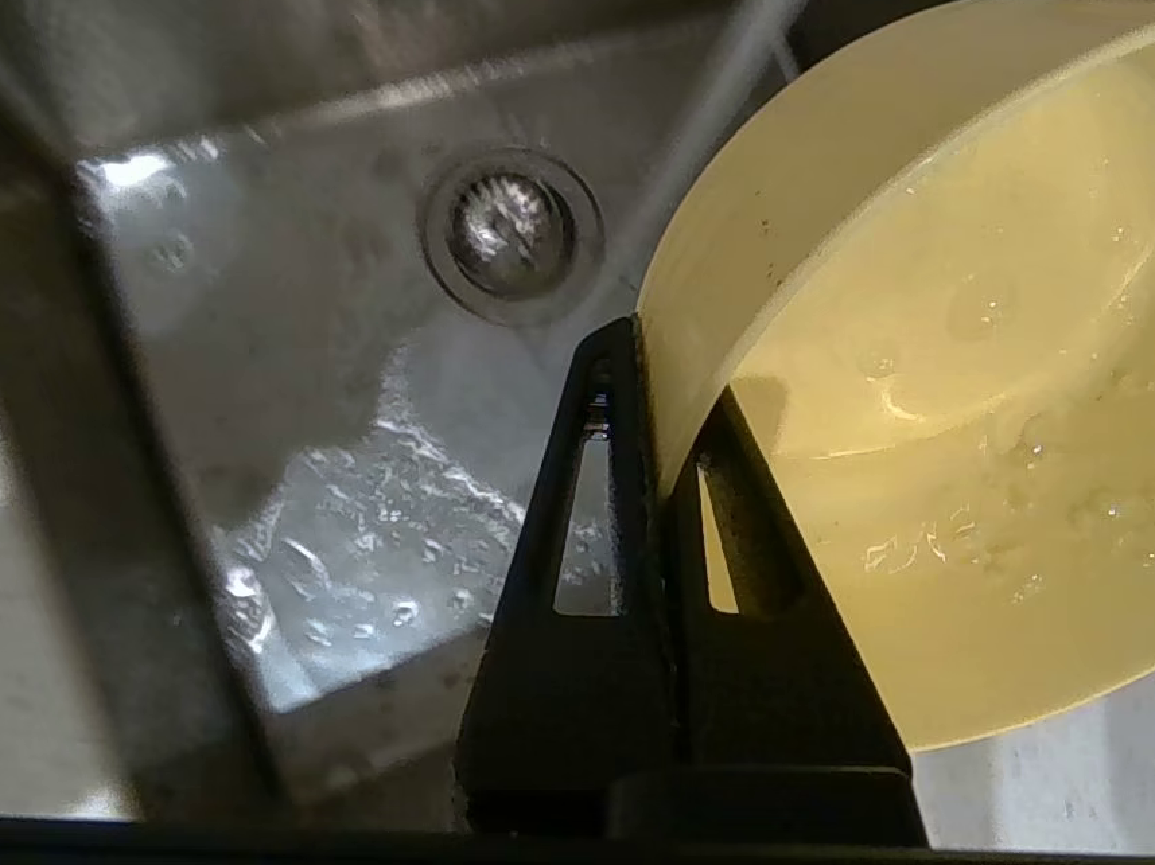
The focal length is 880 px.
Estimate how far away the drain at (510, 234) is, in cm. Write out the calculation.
Physical size ≈ 11.4 cm
Opposite edges: (428, 197), (591, 271)
Size in pixels = √((591 − 428)² + (271 − 197)²) = 179 px
Distance from the camera = focal length × physical size ÷ size in pixels = 880 × 11.4 ÷ 179 = 56.0 cm
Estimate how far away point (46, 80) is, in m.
0.415
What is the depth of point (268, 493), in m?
0.506
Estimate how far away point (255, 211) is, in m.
0.525
